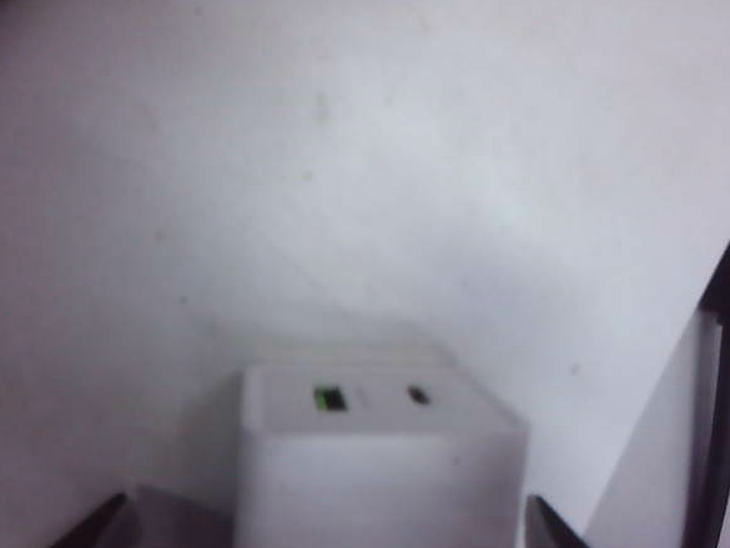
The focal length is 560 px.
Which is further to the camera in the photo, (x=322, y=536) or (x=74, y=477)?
(x=74, y=477)

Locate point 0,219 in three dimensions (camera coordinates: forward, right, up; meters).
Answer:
(0.094, -0.059, 0.009)

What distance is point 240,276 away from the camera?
102mm

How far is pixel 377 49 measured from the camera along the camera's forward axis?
99 millimetres

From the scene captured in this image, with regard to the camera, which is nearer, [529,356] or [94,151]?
[94,151]

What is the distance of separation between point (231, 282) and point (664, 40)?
0.094 m

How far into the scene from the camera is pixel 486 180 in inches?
4.23

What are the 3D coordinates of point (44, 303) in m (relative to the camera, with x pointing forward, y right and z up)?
(0.098, -0.054, -0.005)

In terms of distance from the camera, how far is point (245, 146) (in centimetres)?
9.8

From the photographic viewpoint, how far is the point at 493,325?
0.114m

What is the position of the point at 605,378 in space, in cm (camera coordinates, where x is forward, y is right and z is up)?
(12.1, 5.2, -2.3)

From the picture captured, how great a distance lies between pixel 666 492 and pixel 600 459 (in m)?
0.094

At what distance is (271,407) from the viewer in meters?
0.088

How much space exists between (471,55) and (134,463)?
0.317 feet

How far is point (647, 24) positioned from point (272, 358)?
9.5cm

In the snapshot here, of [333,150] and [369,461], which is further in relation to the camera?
[333,150]

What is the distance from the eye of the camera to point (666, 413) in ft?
0.620

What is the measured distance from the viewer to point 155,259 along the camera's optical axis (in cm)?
9.9

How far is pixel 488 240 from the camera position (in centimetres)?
11.0

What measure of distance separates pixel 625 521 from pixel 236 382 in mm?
157

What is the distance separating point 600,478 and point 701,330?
88 mm
